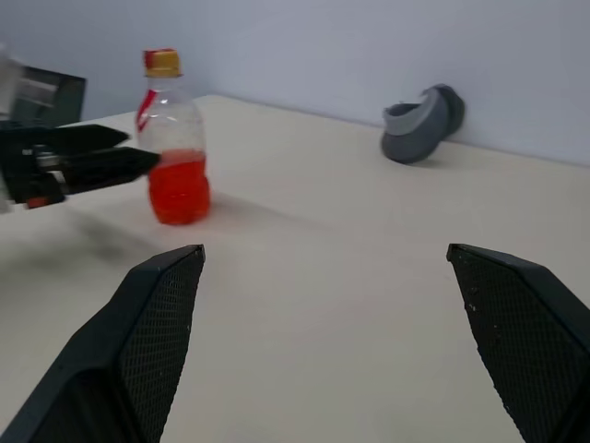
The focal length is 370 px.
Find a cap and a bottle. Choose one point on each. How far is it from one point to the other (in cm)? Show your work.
Cap: pixel (162, 62), depth ~ 30.1 cm
Bottle: pixel (171, 131), depth ~ 31.0 cm
Offset in the image plane ~ 5.6 cm
Depth offset = 31.0 - 30.1 = 0.9 cm
Distance = sqrt(offset in the image plane**2 + depth offset**2) = sqrt(5.6**2 + 0.9**2) = 5.7 cm
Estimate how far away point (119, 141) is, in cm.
30.1
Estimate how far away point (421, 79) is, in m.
0.582
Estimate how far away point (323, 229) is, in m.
0.351
